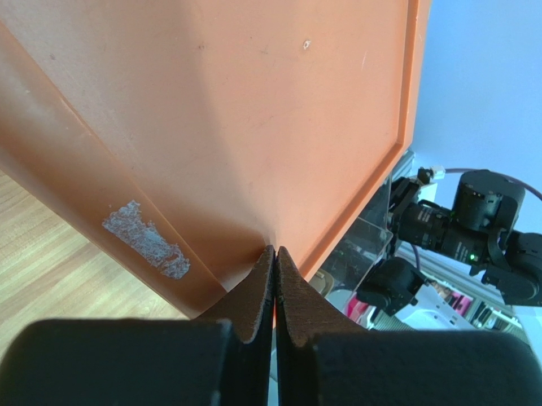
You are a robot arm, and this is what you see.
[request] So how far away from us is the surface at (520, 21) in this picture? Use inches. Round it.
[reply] 21
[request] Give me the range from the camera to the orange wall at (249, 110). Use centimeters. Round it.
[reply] 10
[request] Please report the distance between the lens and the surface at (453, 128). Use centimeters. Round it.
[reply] 68
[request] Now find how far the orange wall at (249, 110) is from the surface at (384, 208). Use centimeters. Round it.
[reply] 43
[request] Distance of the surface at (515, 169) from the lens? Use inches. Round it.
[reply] 26
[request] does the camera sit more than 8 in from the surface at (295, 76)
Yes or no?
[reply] no
